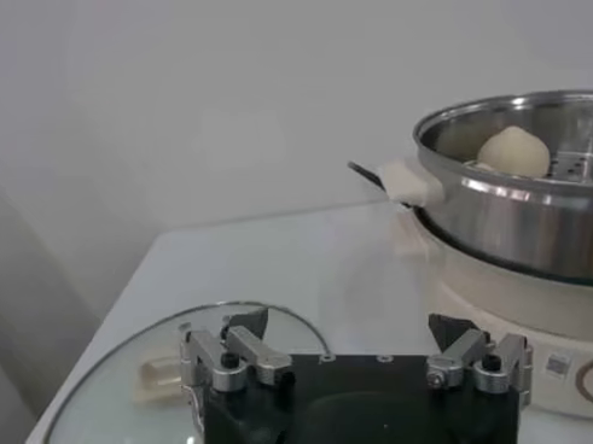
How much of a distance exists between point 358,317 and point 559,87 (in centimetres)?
53.8

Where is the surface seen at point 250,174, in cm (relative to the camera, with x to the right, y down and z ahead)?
(-8.1, -8.6, 72.6)

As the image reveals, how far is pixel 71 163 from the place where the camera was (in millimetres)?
714

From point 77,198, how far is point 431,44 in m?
0.666

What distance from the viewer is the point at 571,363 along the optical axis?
28.9cm

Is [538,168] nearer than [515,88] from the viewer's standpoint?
Yes

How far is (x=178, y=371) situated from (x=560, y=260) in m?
0.344

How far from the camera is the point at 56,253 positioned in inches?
31.35

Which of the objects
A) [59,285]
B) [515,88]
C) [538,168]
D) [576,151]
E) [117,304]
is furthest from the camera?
[59,285]

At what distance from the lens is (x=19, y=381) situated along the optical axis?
3.135 feet

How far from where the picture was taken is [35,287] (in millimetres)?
833

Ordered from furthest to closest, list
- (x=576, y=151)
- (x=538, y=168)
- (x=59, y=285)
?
1. (x=59, y=285)
2. (x=576, y=151)
3. (x=538, y=168)

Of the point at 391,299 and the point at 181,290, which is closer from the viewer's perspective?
the point at 391,299

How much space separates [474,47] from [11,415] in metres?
1.041

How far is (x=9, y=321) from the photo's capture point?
2.863 ft

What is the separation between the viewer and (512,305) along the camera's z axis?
0.300 meters

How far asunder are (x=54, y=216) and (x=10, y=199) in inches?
2.93

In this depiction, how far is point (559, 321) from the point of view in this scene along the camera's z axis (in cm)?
28.0

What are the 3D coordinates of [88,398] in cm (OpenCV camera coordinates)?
(-21.9, 18.7, 43.5)

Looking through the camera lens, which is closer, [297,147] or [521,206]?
[521,206]

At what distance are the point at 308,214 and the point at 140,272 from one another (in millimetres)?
302

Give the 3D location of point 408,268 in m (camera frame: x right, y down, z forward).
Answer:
(0.160, 0.066, 0.553)

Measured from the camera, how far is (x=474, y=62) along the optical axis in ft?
2.061
